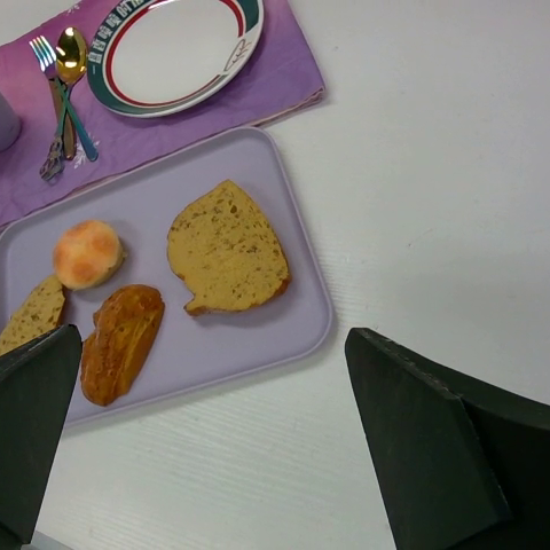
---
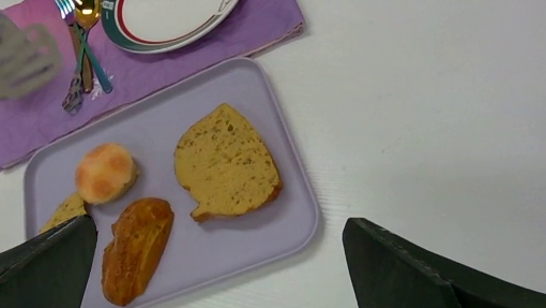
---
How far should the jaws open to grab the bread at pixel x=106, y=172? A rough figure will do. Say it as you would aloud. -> Three inches
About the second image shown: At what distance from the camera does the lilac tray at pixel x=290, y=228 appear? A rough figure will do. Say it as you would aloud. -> Fourteen inches
